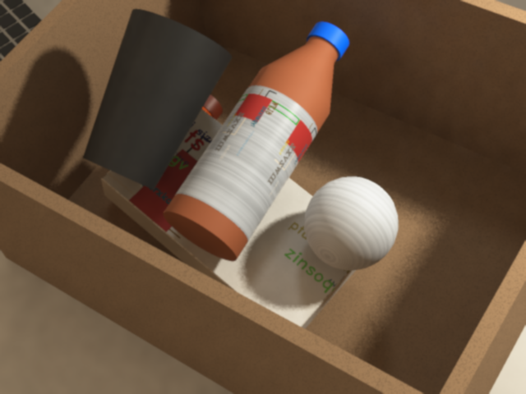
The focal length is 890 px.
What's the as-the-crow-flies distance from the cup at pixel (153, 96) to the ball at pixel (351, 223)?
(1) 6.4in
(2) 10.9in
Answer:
(1)
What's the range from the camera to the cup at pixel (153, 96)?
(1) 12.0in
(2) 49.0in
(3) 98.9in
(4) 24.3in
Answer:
(4)
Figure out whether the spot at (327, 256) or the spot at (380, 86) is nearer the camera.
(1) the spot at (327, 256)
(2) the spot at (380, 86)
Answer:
(1)
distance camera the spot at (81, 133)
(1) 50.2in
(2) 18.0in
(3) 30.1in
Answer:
(3)
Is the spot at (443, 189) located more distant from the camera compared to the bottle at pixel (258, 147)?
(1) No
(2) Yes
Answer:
(2)
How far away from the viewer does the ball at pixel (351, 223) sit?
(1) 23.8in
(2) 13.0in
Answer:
(1)
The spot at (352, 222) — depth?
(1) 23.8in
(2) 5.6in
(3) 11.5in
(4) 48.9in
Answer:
(1)
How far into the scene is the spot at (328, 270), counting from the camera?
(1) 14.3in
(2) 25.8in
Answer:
(2)
